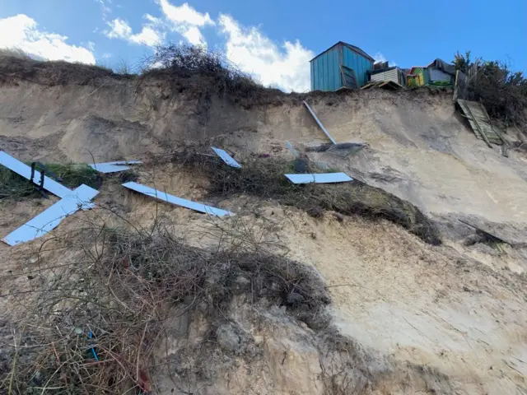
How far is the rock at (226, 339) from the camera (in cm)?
319.7
